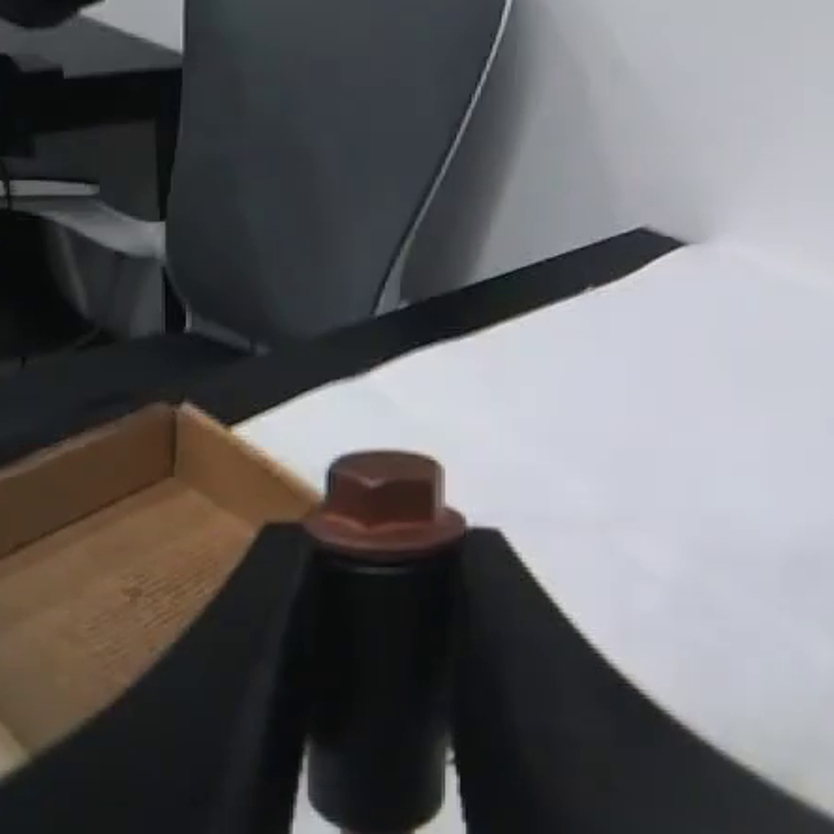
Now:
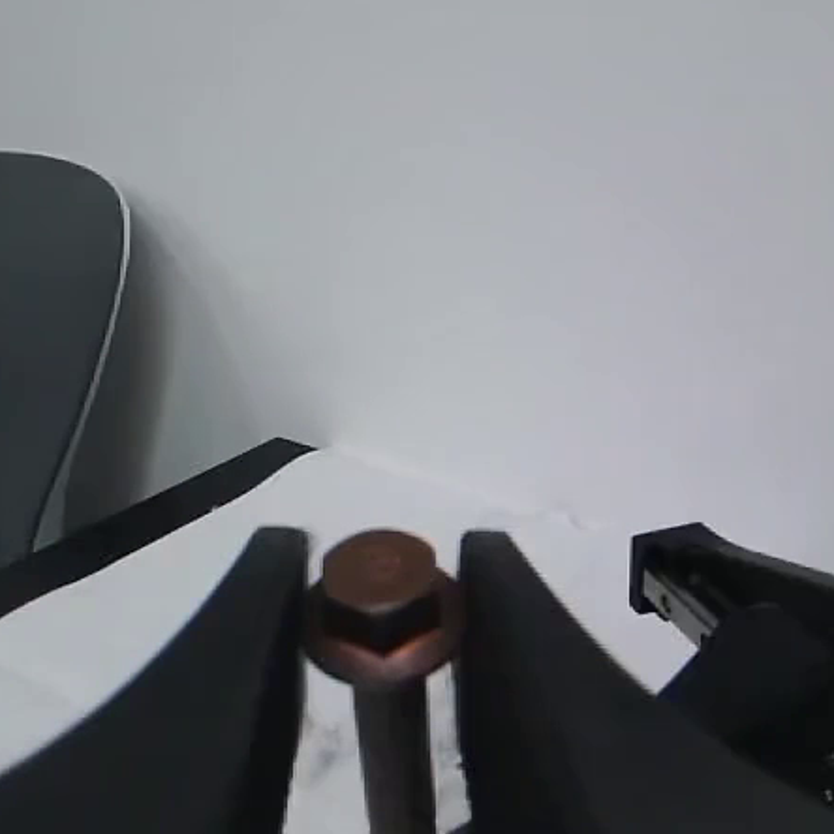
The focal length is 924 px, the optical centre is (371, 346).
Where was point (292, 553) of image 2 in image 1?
on the gripper
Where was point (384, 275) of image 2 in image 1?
[828, 39]
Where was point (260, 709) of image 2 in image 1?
on the gripper
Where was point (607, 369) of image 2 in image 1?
out of view
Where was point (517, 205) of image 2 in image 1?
out of view
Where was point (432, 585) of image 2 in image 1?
on the gripper
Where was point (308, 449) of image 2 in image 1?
[681, 244]
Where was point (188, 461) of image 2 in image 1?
[528, 243]
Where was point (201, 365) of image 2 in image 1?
[563, 138]
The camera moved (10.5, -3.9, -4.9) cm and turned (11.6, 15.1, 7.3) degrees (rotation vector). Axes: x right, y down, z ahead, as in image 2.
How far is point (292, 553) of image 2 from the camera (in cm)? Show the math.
In image 1: it moves with the camera, so can't triangulate
Estimated depth: about 10.5 cm
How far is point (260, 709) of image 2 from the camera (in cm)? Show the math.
In image 1: it moves with the camera, so can't triangulate
Estimated depth: about 8.0 cm
